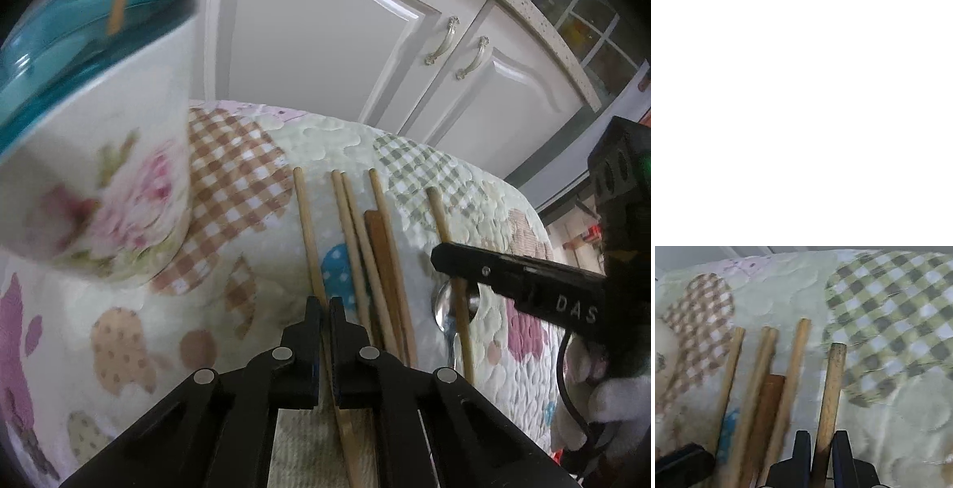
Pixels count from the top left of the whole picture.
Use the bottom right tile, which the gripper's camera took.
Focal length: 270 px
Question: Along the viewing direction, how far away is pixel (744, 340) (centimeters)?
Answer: 19 cm

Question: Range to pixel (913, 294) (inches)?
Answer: 6 in

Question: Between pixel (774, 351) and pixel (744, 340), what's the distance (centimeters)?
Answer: 3 cm

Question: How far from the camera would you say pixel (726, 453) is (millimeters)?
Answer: 165 mm

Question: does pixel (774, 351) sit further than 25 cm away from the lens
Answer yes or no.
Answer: No

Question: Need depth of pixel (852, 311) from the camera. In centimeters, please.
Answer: 16 cm

